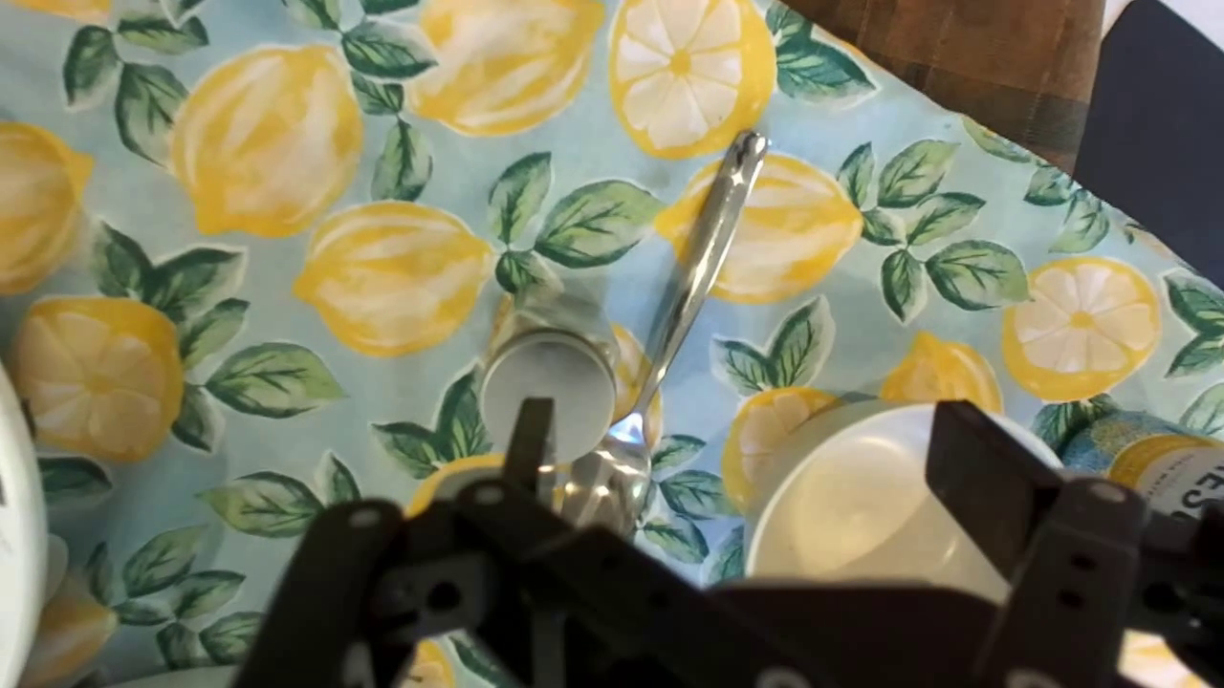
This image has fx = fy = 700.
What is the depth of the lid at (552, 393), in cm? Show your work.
Real span: about 4.2 cm
Opposite edges: (484, 376), (613, 410)
Apparent span = sqrt((613 - 484)^2 + (410 - 376)^2) = 133 px
Distance from the camera = focal length * real span / apparent span = 700 * 4.2 / 133 = 22.1 cm
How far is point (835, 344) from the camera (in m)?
0.332
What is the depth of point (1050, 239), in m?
0.330
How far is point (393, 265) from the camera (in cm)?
30.6
